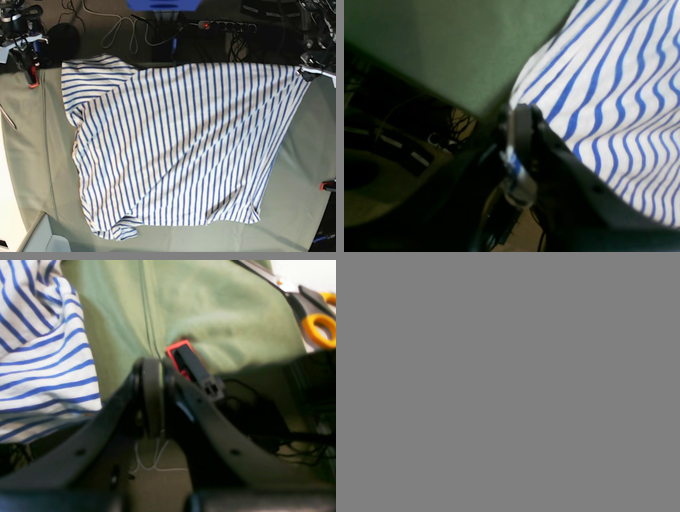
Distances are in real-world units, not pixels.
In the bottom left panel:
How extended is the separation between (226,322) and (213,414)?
19.8 cm

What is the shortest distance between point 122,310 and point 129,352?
60mm

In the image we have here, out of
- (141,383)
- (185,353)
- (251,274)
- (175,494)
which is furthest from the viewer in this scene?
(175,494)

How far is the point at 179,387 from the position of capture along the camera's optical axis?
0.305 ft

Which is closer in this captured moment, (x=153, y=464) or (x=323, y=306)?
(x=323, y=306)

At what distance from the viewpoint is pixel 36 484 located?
0.147ft

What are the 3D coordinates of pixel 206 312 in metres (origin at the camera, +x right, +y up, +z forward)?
(0.049, 0.092, 0.246)

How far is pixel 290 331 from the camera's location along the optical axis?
24.3cm

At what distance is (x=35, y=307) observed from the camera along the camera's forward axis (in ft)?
0.761

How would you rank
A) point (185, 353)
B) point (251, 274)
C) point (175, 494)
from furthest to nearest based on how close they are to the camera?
point (175, 494) > point (251, 274) > point (185, 353)

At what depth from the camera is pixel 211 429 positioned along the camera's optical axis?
0.067 meters

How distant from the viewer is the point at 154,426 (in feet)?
0.332

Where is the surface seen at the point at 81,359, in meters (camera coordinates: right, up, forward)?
(-0.099, 0.030, 0.215)

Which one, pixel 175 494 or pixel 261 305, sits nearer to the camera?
pixel 261 305

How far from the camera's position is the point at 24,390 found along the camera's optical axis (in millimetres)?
210

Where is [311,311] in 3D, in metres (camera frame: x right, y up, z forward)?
(0.179, 0.093, 0.247)

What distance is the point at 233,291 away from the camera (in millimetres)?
254

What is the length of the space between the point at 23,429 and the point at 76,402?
7.2 cm

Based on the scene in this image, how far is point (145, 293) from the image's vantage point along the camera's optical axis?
251 millimetres

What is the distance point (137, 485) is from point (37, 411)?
811mm

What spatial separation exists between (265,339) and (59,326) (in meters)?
0.256

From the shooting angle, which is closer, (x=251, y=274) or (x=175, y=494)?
(x=251, y=274)
